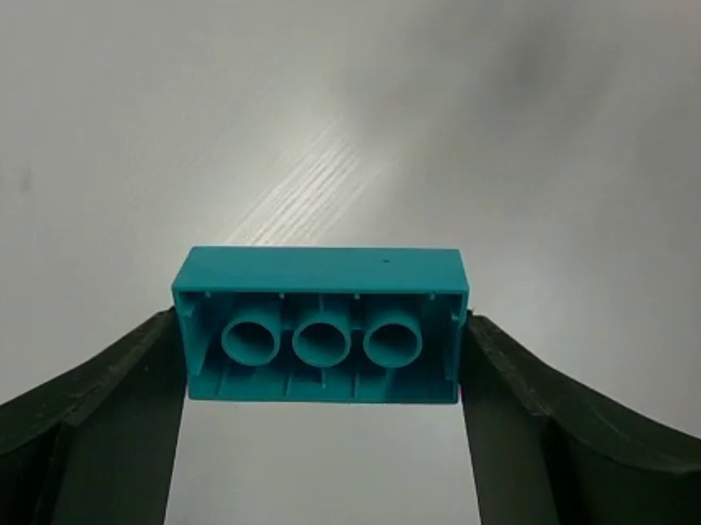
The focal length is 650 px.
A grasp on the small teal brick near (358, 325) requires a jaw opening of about 3.5 centimeters.
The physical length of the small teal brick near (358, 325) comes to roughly 6.1 centimeters.
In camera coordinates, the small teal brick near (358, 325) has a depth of 14.4 centimeters.
